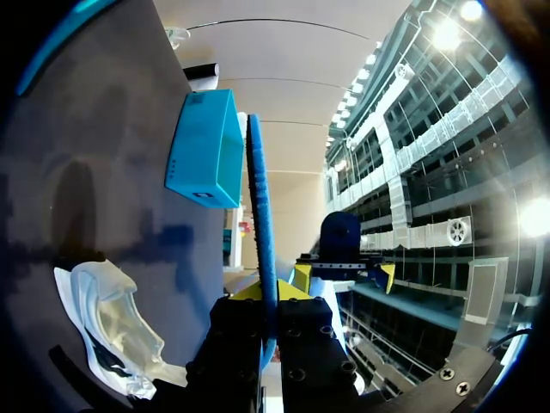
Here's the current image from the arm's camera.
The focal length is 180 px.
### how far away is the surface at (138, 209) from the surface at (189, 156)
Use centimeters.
approx 18.1 centimeters

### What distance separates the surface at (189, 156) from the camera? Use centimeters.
Roughly 39.7 centimeters.

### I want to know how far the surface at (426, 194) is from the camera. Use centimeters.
346.3 centimeters, roughly.

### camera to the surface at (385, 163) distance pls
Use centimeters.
It's 426.4 centimeters away.

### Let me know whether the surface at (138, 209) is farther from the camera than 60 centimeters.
no

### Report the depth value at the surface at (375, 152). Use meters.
I'd estimate 5.142 meters.

